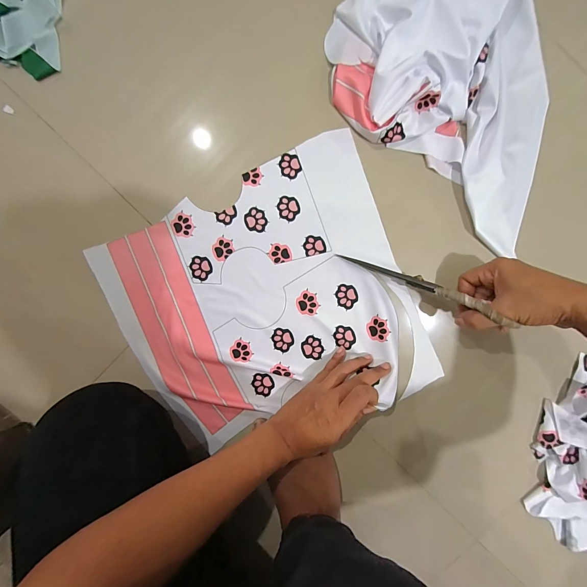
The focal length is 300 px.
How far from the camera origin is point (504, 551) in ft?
1.555

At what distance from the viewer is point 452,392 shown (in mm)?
464

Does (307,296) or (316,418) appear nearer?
(316,418)

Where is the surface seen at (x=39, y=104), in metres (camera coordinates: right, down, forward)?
(-0.369, -0.274, 0.440)

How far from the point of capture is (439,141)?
44.5cm

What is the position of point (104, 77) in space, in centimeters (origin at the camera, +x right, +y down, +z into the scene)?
(-27.8, -31.8, 44.7)

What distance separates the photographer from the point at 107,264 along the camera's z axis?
0.453 m

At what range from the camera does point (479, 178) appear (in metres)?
0.424

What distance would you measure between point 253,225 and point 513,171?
1.279ft

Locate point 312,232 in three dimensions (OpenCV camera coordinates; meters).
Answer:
(0.029, -0.091, 0.454)

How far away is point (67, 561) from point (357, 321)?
1.278ft

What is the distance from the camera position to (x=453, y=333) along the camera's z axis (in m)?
0.460

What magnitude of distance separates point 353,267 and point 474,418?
0.296m

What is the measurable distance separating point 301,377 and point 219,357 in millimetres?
127

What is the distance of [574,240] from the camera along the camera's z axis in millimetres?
455

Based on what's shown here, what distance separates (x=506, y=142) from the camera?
17.64 inches

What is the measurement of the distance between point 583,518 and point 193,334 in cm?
65.1

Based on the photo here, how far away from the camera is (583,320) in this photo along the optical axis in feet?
1.045

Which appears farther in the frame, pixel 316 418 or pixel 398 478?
pixel 398 478

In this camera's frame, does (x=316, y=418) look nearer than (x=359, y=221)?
Yes

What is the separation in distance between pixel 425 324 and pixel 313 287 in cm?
18.0
